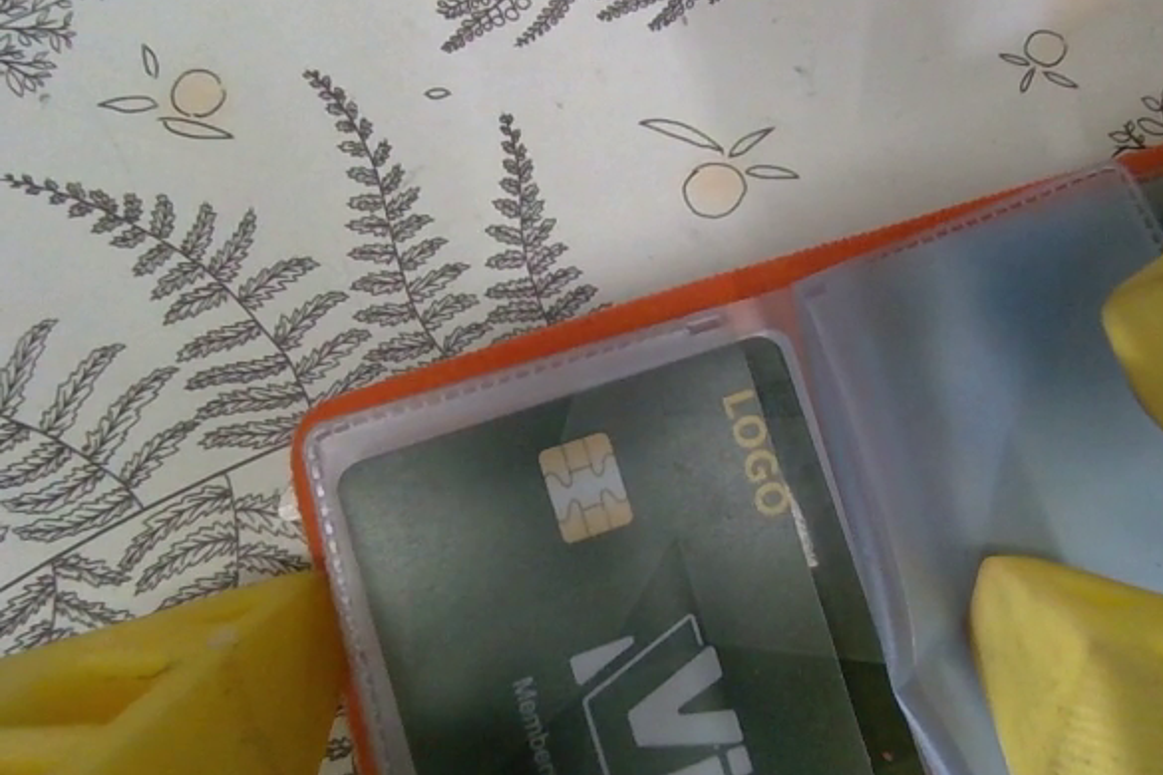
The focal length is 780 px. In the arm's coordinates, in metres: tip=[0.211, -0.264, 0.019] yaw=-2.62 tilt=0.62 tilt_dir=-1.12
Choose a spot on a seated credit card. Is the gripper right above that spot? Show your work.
Seated credit card: pixel (611, 587)
Going straight down, the gripper lands at: (657, 604)
Error right in the picture ≈ -0.006 m
Error up in the picture ≈ 0.003 m
Picture right, in the arm's axes = (cos(yaw), sin(yaw)) = (cos(-2.62), sin(-2.62)) = (-0.867, -0.498)
Picture up, in the arm's axes = (-sin(yaw), cos(yaw)) = (0.498, -0.867)
Move = error right × picture right + error up × picture up = -0.006 × (-0.867, -0.498) + 0.003 × (0.498, -0.867) = (0.007, 0.000) m
New position = tip + move = (0.211, -0.264) + (0.007, 0.000) = (0.218, -0.264) m
Length of the move = √(0.007² + 0.000²) = 0.007 m
Lined up (within 0.02 m)? 0.007 < 0.02, so yes
